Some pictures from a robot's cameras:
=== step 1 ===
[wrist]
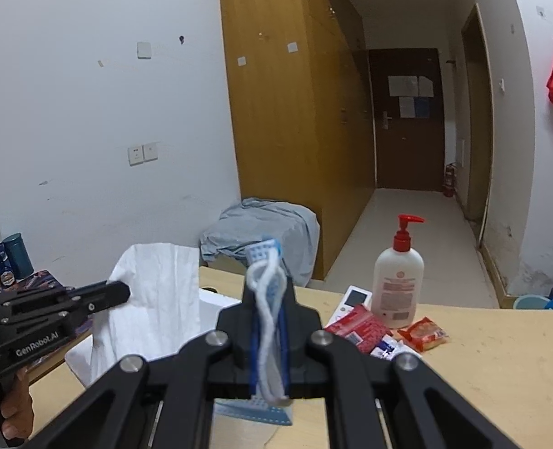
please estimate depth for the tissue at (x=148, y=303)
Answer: Roughly 8.3 inches.
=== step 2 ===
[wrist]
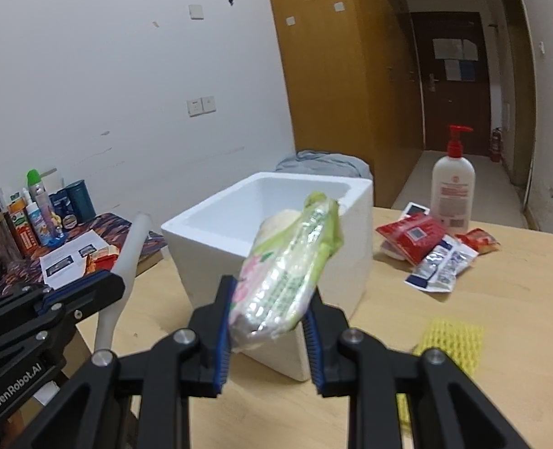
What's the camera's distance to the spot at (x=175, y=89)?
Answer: Maybe 44.6 inches.
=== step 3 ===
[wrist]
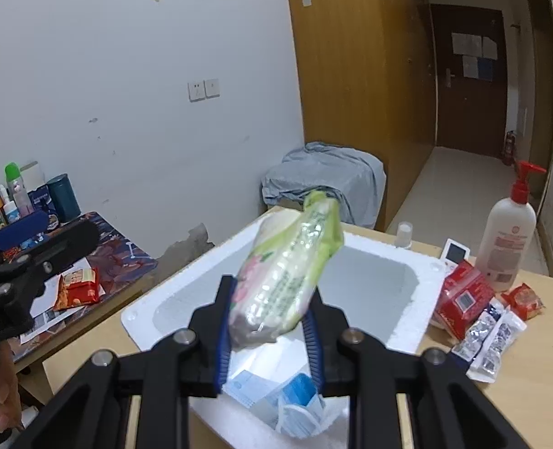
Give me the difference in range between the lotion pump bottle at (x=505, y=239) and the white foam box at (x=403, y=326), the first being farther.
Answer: The gap is 5.6 inches.
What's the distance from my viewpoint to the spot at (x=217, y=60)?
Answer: 44.0 inches or so.
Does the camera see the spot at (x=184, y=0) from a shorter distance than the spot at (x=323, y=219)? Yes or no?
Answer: No
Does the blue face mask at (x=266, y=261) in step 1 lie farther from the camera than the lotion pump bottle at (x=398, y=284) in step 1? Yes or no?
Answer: No
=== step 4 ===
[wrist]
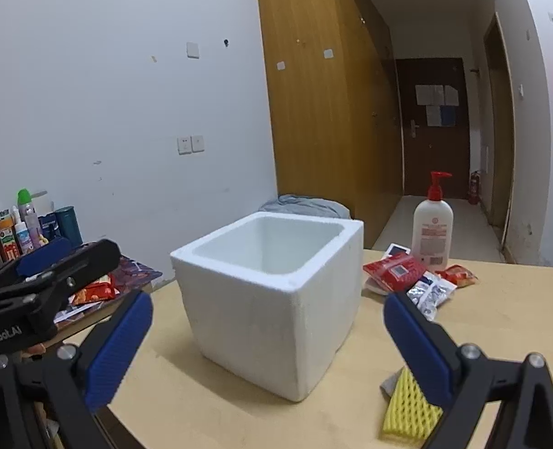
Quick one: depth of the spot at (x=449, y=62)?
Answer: The camera is 113.1 inches from the spot at (x=449, y=62).
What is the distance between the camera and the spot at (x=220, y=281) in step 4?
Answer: Maybe 10.3 inches.
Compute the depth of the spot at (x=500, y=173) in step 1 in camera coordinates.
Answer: About 58.8 inches.
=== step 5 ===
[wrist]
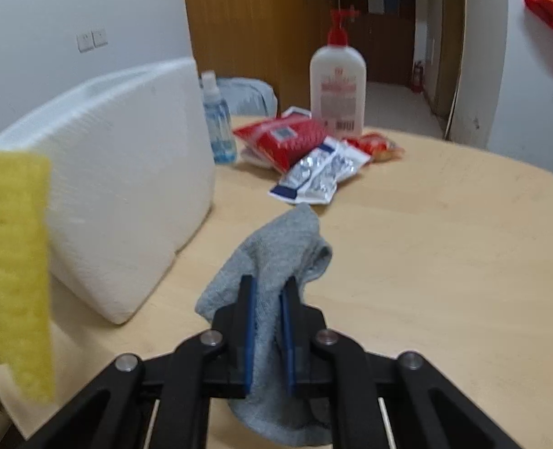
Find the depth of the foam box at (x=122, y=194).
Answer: Its depth is about 6.7 inches.
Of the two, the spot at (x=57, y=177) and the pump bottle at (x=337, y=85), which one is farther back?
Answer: The pump bottle at (x=337, y=85) is farther.
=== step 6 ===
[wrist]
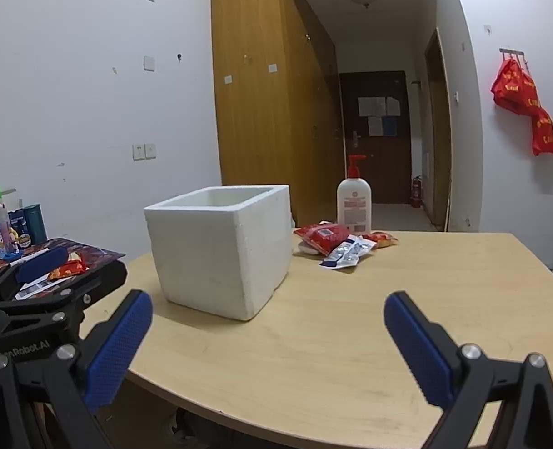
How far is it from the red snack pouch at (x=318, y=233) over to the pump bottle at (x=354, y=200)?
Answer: I'd say 5.1 inches.
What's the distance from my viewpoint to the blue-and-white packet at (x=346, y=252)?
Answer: 20.9 inches from the camera.
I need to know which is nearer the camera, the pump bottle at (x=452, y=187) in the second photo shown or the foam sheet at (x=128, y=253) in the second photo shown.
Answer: Going with the foam sheet.
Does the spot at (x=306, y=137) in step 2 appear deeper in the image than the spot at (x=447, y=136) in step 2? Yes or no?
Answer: No
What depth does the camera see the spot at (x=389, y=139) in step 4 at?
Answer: Estimated at 108.3 inches.
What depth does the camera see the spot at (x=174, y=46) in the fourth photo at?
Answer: That's 45.1 inches.
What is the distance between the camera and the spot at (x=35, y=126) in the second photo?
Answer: It's 26.6 inches away.
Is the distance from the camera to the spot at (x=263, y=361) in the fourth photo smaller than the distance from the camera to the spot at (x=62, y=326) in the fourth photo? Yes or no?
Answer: Yes
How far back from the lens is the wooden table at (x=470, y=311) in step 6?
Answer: Maybe 12.5 inches.
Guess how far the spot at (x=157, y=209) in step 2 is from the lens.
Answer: Approximately 46.9 inches.
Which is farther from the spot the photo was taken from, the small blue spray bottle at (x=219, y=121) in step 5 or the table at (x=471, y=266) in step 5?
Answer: The small blue spray bottle.
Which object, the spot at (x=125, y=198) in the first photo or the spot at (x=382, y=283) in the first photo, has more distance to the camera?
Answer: I think the spot at (x=125, y=198) in the first photo.
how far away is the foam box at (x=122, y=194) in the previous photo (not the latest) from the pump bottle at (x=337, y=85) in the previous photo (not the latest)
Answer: About 12.3 inches, straight-line.
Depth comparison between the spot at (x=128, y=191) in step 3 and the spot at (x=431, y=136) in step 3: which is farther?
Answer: Farther: the spot at (x=431, y=136) in step 3
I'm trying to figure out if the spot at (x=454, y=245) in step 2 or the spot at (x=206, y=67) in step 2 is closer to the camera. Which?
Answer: The spot at (x=454, y=245) in step 2 is the nearer one.
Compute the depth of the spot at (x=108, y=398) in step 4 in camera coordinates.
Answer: I'd say 2.5 inches.
